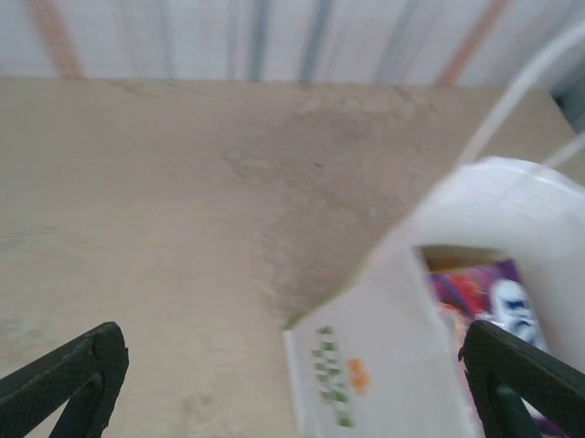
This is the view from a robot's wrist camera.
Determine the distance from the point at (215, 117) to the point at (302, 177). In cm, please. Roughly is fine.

approx. 16 cm

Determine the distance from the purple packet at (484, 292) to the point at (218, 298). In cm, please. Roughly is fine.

approx. 27 cm

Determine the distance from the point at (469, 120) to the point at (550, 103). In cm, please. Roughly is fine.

approx. 21 cm

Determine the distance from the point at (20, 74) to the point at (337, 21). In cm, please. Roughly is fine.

approx. 46 cm

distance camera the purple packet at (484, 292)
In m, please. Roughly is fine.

approx. 0.27 m

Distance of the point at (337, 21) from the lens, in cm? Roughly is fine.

approx. 51 cm

